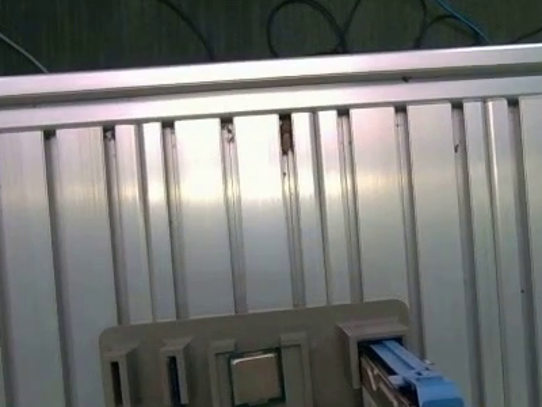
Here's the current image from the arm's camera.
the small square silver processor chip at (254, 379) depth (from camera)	34.2 centimetres
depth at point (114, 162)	37.9 centimetres
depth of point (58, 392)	35.9 centimetres
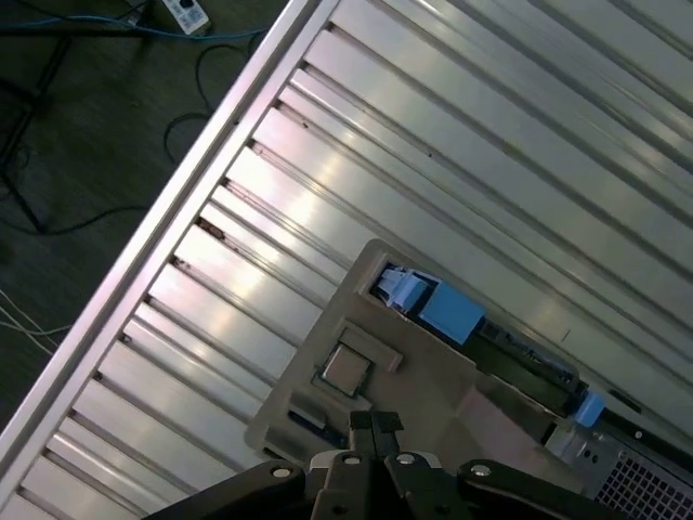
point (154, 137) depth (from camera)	118.4 centimetres
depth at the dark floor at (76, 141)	118.0 centimetres
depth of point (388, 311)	36.0 centimetres
